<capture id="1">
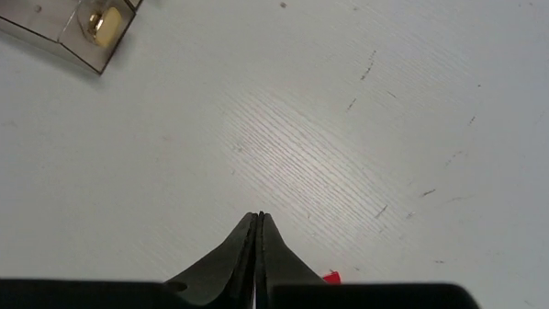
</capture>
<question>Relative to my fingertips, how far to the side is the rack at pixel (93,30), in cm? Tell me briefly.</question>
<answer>Maybe 16.5 cm to the left.</answer>
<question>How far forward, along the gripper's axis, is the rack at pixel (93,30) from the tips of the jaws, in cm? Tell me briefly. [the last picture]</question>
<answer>Something like 24.2 cm.</answer>
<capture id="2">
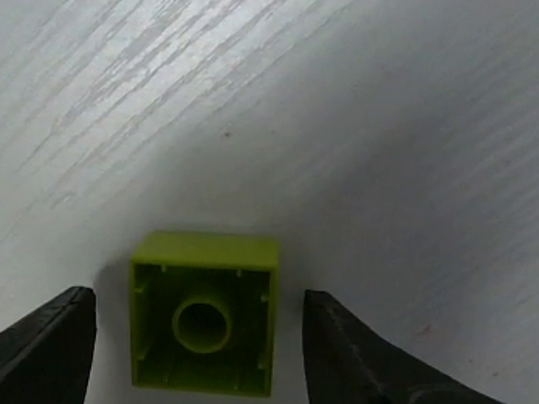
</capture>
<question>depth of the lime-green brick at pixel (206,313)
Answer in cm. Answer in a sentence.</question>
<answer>The camera is 14.0 cm from the lime-green brick at pixel (206,313).</answer>
